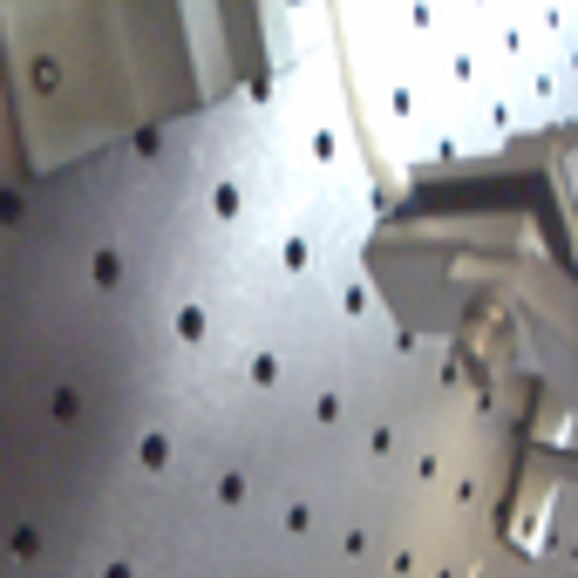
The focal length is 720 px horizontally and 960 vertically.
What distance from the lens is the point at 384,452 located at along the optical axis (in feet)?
0.710

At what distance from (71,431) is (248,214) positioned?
6.0 cm

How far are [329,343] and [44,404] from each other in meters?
0.082

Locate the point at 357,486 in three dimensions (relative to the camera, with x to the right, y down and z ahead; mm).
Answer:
(20, 44, 209)

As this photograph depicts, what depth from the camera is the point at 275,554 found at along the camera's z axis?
0.190m

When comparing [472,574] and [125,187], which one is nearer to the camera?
[125,187]

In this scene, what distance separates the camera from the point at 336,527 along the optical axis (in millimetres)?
204

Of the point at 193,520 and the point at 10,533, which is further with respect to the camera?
the point at 193,520

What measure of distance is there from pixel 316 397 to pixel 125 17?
0.093 m

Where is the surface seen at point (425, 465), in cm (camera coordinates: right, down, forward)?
(4.6, 4.5, 23.7)

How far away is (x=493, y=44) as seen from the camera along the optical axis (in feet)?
0.807

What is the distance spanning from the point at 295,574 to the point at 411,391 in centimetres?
5.8

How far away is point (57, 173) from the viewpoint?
146mm

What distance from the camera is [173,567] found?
169mm

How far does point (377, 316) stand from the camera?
211 millimetres

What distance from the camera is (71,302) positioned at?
5.89 inches

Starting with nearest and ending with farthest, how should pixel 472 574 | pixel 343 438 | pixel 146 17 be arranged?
pixel 146 17
pixel 343 438
pixel 472 574

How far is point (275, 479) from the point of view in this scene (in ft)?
0.618

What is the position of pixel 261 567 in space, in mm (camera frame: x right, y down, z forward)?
(-7, 56, 187)

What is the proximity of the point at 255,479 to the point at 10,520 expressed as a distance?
0.066 m

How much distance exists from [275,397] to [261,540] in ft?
0.096

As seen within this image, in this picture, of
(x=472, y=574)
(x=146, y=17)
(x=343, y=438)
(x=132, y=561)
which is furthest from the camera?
(x=472, y=574)
